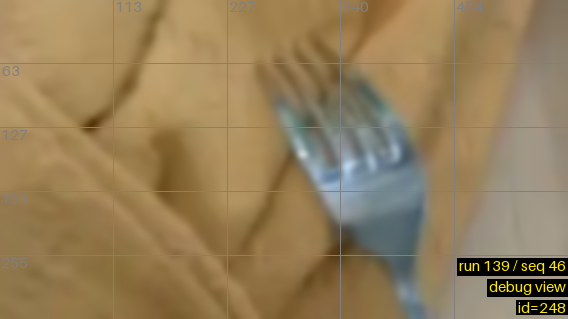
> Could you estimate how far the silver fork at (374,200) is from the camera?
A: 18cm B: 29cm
A
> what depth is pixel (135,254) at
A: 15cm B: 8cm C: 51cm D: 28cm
A
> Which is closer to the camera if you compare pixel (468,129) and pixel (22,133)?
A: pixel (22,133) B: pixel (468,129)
A
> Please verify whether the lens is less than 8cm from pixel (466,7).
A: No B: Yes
A
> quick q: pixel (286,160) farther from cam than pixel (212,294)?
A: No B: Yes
B
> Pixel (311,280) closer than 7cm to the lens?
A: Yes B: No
B
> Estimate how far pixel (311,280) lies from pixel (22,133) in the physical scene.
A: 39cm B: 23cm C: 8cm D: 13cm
C
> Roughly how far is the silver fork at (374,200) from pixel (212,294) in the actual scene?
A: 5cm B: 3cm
A
